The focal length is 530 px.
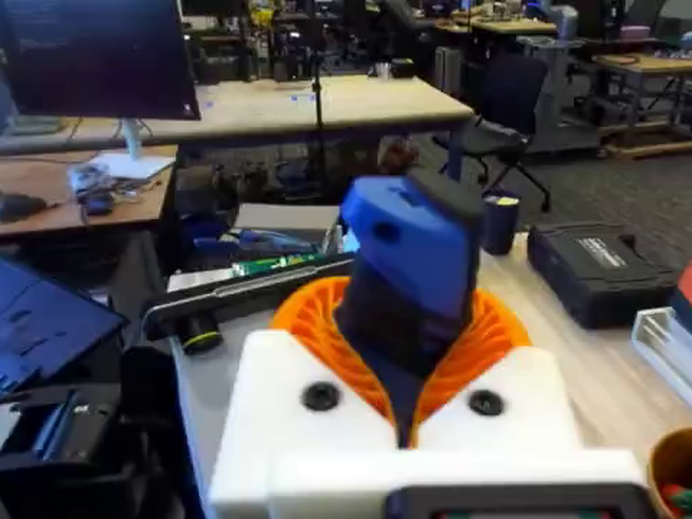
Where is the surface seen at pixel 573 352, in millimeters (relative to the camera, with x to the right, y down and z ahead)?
(303, 125, 682)

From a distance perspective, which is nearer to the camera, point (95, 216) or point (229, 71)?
point (95, 216)

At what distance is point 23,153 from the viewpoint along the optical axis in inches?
75.36

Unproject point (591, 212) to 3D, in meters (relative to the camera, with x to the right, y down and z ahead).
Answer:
(1.519, -0.290, 3.130)

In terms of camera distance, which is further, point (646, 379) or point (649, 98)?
point (649, 98)

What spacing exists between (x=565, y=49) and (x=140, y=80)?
365.2 cm

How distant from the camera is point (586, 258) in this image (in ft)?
2.54

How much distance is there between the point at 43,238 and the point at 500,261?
40.54 inches

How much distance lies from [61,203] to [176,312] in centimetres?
127.3

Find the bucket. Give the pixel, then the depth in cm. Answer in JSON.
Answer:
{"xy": [678, 450], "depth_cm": 43.8}

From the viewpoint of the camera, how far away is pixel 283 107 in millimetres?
2328

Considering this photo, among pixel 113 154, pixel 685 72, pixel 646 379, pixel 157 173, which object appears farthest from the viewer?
pixel 685 72

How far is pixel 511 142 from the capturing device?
2.88 m

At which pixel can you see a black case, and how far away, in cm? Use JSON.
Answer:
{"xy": [599, 274], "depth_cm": 73.7}

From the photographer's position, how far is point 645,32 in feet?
14.12

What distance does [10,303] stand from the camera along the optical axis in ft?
2.65

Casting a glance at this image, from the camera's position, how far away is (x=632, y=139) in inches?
162.46

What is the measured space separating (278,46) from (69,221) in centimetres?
208.5

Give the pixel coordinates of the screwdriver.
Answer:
[411, 267]

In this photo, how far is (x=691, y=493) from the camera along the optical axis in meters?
0.40
